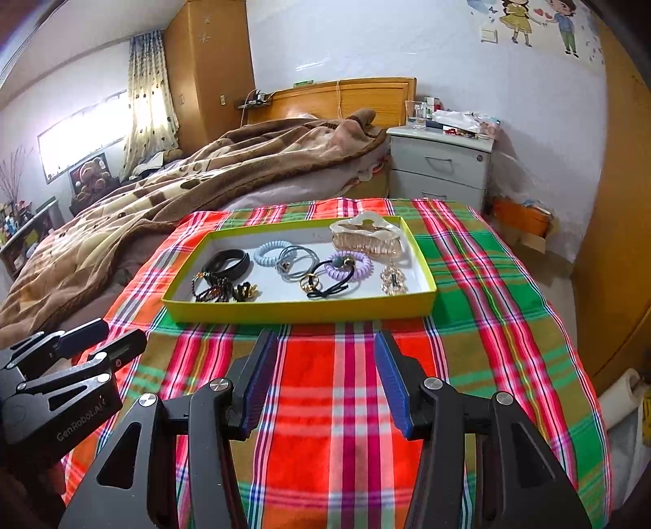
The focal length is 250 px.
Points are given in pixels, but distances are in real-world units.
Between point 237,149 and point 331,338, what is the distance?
4.292 feet

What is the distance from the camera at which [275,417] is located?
0.163 metres

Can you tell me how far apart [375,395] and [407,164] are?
2.929ft

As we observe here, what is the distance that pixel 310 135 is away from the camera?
41.18 inches

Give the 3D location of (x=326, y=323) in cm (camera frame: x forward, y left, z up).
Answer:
(23.2, -0.2, -4.7)

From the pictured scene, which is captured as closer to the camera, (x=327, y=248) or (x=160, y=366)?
(x=160, y=366)

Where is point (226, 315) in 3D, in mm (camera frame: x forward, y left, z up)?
(229, 95, -41)

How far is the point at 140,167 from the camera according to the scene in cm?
173.9

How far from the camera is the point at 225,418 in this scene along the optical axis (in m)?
0.063

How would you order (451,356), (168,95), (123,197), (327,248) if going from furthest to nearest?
(168,95) → (123,197) → (327,248) → (451,356)

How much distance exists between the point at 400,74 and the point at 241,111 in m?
1.362

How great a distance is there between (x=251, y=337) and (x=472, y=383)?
200mm

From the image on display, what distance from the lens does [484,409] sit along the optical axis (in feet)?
0.203

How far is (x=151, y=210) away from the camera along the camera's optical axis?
0.596 m

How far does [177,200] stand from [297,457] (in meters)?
0.637

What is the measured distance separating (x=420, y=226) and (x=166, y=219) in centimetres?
57.1

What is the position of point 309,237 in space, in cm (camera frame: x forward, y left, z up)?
(34.1, 2.0, 5.0)

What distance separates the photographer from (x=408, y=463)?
0.413 ft

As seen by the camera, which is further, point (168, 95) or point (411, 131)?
point (168, 95)

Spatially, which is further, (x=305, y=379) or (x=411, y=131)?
(x=411, y=131)

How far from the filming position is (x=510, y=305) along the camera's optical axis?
218 mm

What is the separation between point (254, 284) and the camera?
28.3cm

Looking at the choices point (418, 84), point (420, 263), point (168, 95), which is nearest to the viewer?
point (420, 263)
